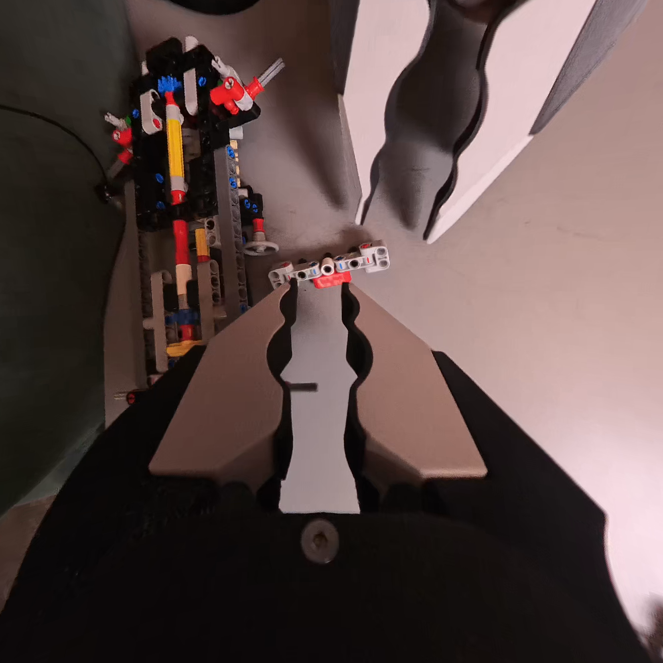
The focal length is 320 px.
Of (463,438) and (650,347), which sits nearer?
(463,438)

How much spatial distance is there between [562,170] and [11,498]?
37.5cm

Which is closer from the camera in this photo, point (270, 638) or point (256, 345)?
point (270, 638)

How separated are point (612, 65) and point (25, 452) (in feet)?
1.289

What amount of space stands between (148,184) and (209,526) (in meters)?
0.185

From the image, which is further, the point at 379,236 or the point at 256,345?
the point at 379,236

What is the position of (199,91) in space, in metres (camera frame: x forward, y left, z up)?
(0.160, 0.070, 0.126)

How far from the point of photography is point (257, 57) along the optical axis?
0.205m

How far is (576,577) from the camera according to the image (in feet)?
0.173

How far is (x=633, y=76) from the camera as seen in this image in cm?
16.4

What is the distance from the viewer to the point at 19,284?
0.554 ft

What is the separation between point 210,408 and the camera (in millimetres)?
76

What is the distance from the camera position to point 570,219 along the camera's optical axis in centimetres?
17.4

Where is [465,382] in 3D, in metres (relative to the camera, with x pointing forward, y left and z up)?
(0.085, -0.034, -0.013)

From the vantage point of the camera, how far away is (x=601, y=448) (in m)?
0.178

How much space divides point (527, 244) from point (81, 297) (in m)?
0.273

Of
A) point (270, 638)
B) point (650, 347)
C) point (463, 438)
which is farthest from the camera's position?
point (650, 347)

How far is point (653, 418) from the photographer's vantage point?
0.172 meters

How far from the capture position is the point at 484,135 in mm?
126

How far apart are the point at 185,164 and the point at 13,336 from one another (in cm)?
13.3

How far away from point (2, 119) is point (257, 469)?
0.713 ft

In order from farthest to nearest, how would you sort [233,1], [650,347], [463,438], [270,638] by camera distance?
1. [233,1]
2. [650,347]
3. [463,438]
4. [270,638]

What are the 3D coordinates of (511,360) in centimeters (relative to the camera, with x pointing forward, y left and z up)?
(18.4, -10.0, -1.5)
